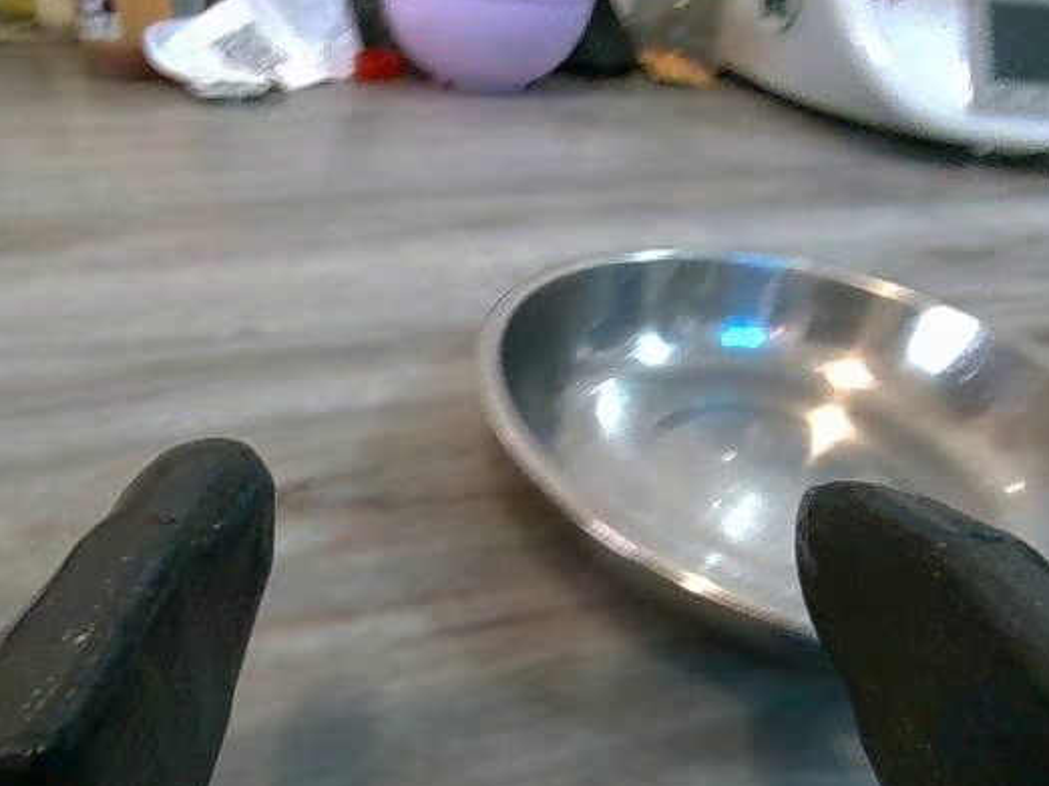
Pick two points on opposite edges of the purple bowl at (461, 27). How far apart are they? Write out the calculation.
Physical span: about 12.1 cm
Endpoints: (390, 27), (585, 27)
Apparent span = 585 - 390 = 195 px
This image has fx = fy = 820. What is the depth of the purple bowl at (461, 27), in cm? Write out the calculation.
Depth = focal length * physical span / apparent span = 820 * 12.1 / 195 = 50.9 cm
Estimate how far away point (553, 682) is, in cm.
14.7
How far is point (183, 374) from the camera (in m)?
0.220
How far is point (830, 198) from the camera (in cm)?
40.2
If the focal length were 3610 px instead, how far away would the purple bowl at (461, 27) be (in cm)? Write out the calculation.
Depth = focal length * physical span / apparent span = 3610 * 12.1 / 195 = 224.0 cm
